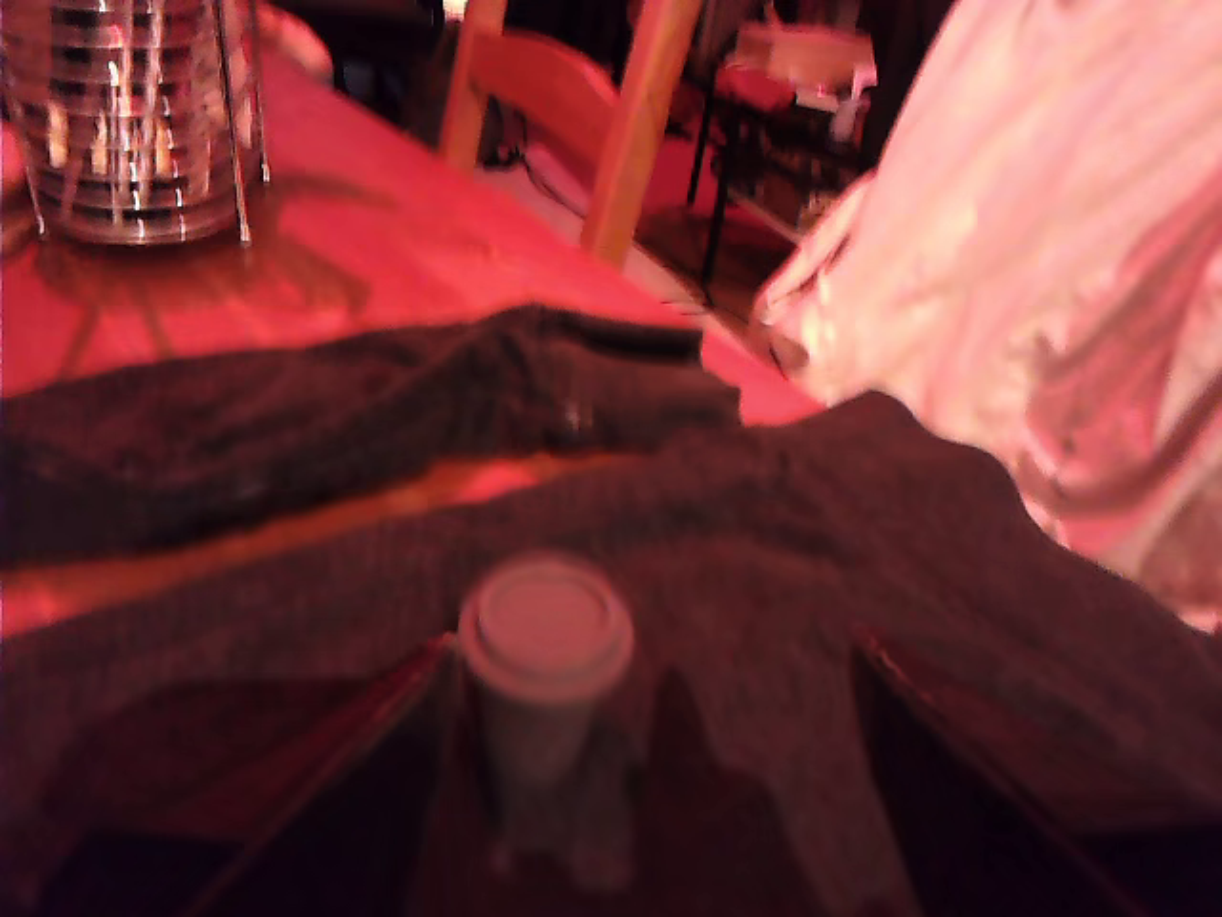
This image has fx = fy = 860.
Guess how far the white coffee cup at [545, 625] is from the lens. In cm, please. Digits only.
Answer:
17.4
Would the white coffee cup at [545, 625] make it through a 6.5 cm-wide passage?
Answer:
Yes
